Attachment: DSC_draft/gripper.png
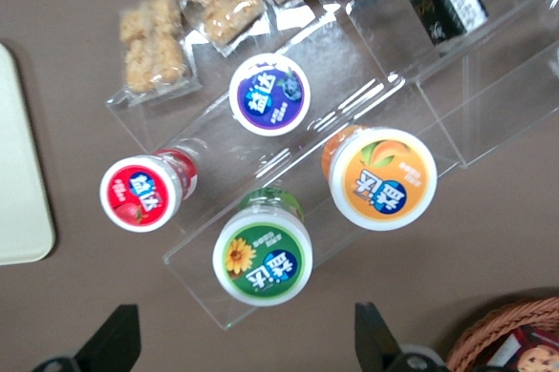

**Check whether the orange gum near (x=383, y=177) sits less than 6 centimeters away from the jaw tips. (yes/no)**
no

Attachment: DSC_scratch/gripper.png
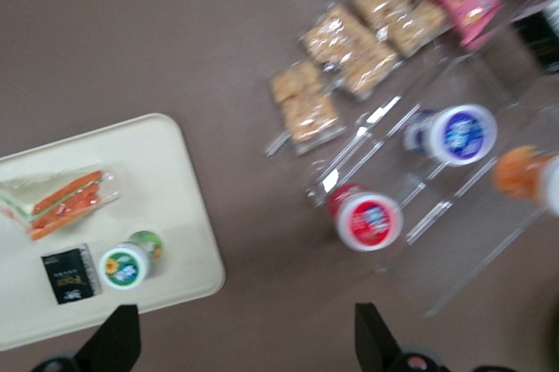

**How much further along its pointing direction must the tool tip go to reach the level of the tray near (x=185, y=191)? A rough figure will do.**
roughly 36 centimeters

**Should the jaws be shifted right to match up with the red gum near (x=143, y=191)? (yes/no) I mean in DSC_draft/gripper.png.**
no

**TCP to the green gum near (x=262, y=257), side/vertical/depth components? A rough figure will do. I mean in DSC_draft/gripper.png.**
0 centimeters to the right, then 1 centimeter up, then 5 centimeters forward

